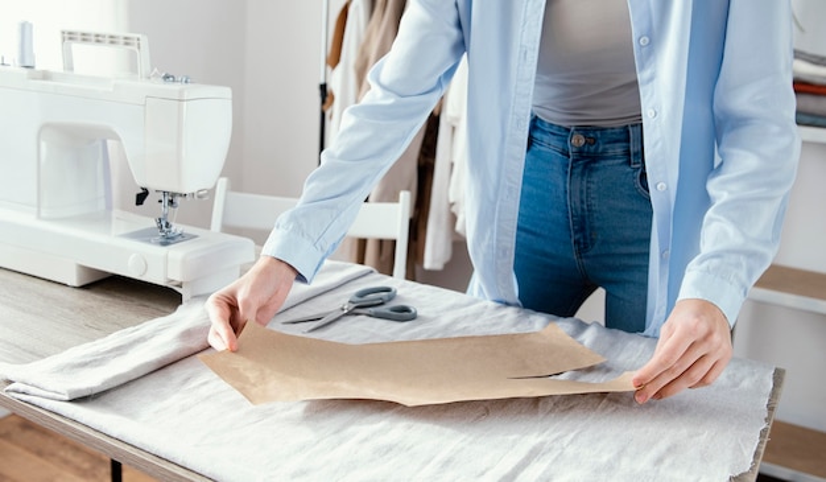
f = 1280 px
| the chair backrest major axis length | 0.4 meters |
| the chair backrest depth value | 2.8 meters |
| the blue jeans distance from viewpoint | 2.1 meters |
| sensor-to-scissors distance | 2.0 meters |
